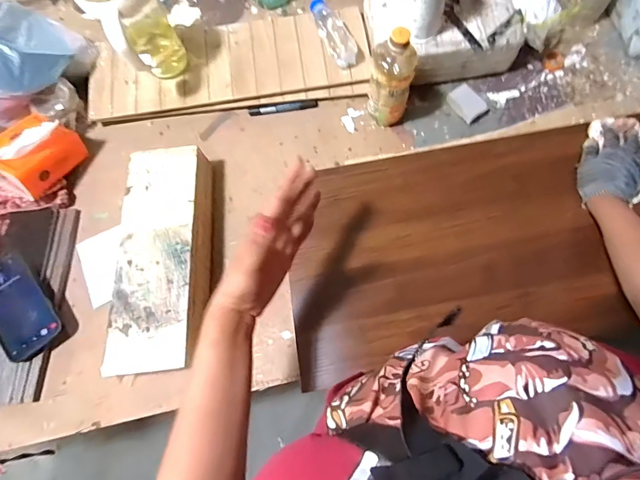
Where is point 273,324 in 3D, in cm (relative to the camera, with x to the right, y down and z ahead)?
(-7.0, 12.8, 58.9)

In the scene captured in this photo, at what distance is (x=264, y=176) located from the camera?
0.674 meters

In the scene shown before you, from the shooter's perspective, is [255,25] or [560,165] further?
[255,25]

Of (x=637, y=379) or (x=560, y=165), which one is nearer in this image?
(x=637, y=379)

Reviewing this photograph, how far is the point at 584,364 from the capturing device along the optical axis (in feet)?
0.721

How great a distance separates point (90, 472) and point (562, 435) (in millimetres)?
1823

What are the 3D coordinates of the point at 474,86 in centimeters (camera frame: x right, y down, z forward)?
(31.4, -31.3, 68.8)

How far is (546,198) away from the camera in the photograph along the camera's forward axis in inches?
23.04

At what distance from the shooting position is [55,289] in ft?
2.101

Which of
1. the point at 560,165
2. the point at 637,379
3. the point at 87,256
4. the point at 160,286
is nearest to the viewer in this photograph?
the point at 637,379

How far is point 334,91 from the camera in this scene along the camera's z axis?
68.3 centimetres

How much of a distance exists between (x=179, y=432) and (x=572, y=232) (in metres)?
0.608

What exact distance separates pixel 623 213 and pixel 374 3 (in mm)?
548

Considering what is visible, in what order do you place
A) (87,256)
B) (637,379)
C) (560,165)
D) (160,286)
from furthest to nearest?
(87,256), (560,165), (160,286), (637,379)

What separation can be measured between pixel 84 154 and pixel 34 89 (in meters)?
0.125

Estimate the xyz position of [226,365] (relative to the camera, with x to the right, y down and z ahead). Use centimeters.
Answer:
(-8.8, 11.9, 37.7)

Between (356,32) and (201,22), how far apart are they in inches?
13.40

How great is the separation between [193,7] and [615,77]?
0.921 meters

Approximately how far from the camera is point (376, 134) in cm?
67.2

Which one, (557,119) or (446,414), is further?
(557,119)

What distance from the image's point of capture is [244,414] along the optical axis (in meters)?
0.382

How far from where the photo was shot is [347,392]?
355 mm

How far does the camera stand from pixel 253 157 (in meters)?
0.686
